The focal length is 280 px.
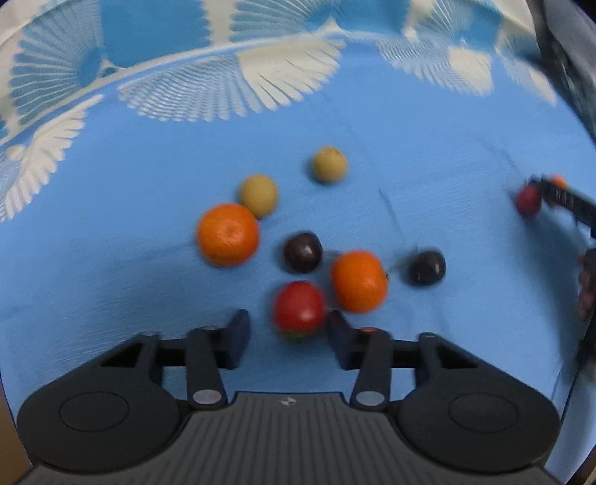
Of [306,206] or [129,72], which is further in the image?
[129,72]

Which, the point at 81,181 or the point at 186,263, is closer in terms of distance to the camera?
the point at 186,263

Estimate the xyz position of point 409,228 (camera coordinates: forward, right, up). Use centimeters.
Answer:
(18.9, 8.7, 1.5)

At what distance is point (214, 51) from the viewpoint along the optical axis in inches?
10.45

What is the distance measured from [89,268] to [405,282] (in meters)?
0.23

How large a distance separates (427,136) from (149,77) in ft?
1.01

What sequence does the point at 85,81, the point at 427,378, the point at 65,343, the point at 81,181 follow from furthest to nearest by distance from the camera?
1. the point at 85,81
2. the point at 81,181
3. the point at 65,343
4. the point at 427,378

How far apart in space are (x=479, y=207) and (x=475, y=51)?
0.41 m

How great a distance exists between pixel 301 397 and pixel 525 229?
0.865 feet

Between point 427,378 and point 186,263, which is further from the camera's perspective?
point 186,263

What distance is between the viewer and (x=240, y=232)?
15.8cm

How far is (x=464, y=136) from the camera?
0.23 metres

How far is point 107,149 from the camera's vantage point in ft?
0.68

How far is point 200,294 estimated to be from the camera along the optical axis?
0.17 meters

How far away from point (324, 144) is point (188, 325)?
0.17 metres

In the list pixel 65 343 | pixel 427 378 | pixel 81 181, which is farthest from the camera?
pixel 81 181

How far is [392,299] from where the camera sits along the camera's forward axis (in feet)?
0.56

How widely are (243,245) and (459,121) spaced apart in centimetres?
26.9

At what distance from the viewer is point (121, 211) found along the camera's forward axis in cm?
18.6

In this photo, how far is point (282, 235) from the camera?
18.4cm

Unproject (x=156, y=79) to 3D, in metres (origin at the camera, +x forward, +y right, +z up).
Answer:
(0.243, -0.151, 0.191)

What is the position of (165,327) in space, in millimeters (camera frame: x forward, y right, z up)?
(158, -79, -49)

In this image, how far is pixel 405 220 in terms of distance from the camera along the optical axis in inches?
7.53
